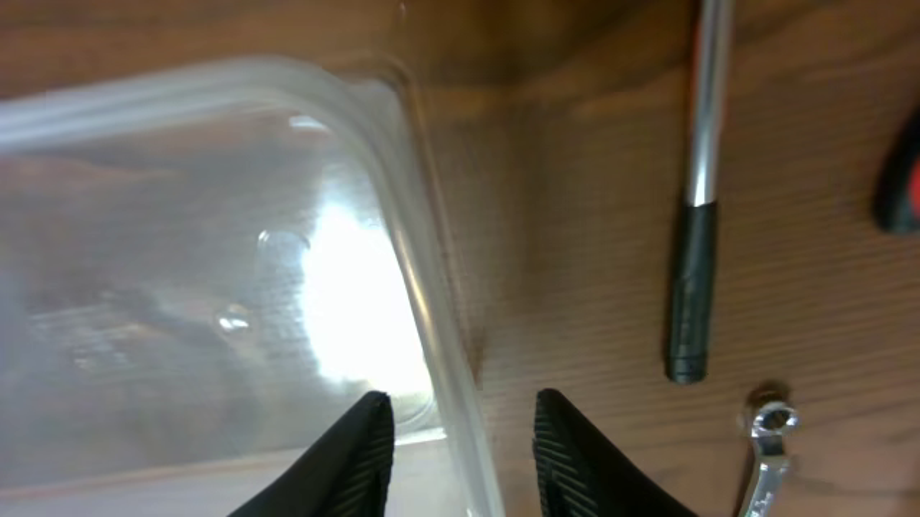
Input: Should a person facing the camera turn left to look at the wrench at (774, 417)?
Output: yes
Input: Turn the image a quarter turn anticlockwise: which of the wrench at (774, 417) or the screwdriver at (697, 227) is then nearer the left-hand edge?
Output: the screwdriver
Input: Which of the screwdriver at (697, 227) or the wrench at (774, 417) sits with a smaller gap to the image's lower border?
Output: the wrench
